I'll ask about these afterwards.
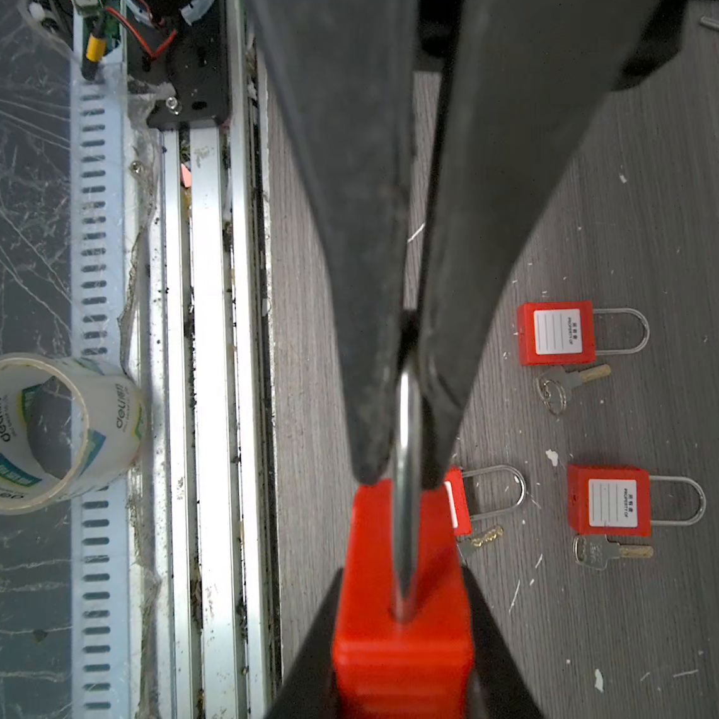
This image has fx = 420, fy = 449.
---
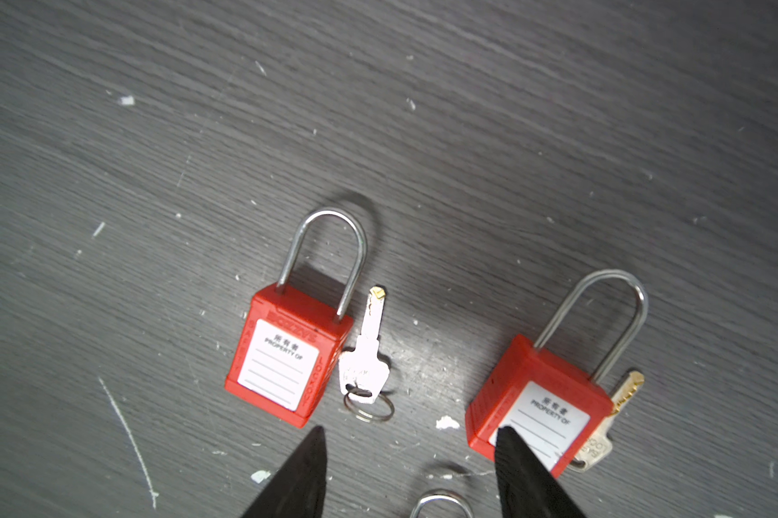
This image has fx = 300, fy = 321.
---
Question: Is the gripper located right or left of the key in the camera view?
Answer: left

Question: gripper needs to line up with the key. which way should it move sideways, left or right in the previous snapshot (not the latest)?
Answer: right

